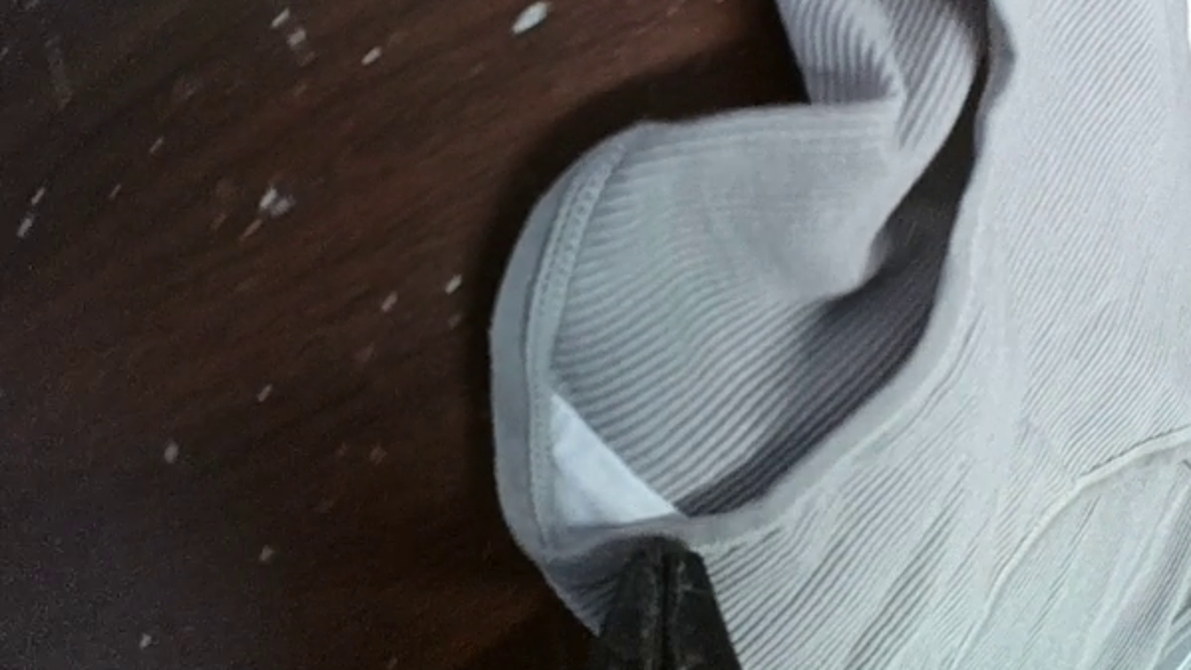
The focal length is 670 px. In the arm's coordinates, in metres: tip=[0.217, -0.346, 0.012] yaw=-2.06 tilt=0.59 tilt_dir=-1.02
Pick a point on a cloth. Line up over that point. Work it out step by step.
Cloth: pixel (911, 342)
Going straight down, the gripper lands at: (657, 574)
Offset right in the image ≈ 0.038 m
Offset up in the image ≈ 0.036 m
Image right, in the arm's axes = (cos(yaw), sin(yaw)) = (cos(-2.06), sin(-2.06)) = (-0.470, -0.883)
Image up, in the arm's axes = (-sin(yaw), cos(yaw)) = (0.883, -0.470)
Move = offset right × image right + offset up × image up = 0.038 × (-0.470, -0.883) + 0.036 × (0.883, -0.470) = (0.014, -0.050) m
Target = tip + move = (0.217, -0.346) + (0.014, -0.050) = (0.231, -0.396) m
Distance to move = √(0.014² + (-0.050)²) = 0.052 m
Lined up before the move (within 0.02 m)? 0.052 ≥ 0.02, so no
